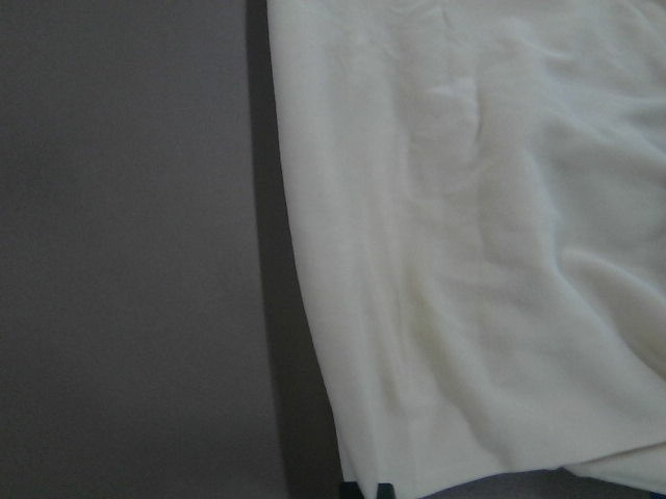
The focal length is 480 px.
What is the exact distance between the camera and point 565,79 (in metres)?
0.216

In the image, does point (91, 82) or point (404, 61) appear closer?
point (91, 82)

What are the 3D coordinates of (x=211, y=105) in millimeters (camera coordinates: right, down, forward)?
(-47, -57, 188)

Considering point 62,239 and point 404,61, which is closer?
point 62,239

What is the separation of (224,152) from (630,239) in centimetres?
17.1

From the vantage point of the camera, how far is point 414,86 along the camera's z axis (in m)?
0.204

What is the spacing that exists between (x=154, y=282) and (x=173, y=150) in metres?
0.050

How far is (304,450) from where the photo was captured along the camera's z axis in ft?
0.549

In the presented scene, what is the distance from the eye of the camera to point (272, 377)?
0.170 m

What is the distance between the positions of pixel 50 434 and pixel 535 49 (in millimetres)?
240

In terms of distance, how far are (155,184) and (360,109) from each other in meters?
0.086

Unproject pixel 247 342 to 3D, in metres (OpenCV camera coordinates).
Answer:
(-0.030, 0.032, 0.171)

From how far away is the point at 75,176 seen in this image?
170mm

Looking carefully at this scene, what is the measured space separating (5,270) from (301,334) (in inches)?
3.95

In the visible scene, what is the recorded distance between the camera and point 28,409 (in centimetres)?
15.1

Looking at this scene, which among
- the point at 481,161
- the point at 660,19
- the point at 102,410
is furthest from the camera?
the point at 660,19

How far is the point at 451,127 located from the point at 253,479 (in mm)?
154

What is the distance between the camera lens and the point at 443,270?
0.188 m

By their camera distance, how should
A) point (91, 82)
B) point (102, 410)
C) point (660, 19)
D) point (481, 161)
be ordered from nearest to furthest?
point (102, 410), point (91, 82), point (481, 161), point (660, 19)

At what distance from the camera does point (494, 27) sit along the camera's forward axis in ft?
0.705

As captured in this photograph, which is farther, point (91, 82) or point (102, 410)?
point (91, 82)

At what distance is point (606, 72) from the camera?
0.221 metres

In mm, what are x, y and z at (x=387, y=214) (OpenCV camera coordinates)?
(21, -15, 189)
